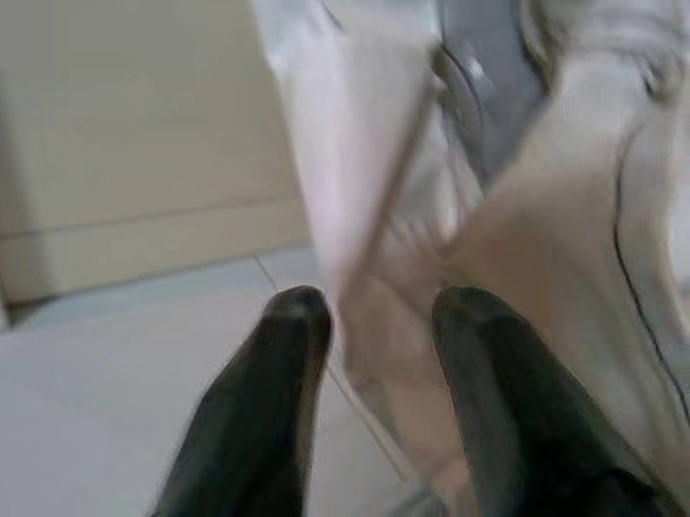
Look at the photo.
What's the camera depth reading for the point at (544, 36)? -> From where the picture was taken, the point at (544, 36) is about 14.7 centimetres away.
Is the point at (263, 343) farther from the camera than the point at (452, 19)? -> nope
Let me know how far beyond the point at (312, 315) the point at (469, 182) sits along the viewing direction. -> The additional distance from the camera to the point at (469, 182), beyond the point at (312, 315), is 9.7 centimetres.
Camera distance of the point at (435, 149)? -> The distance between the camera and the point at (435, 149) comes out to 18.3 centimetres.
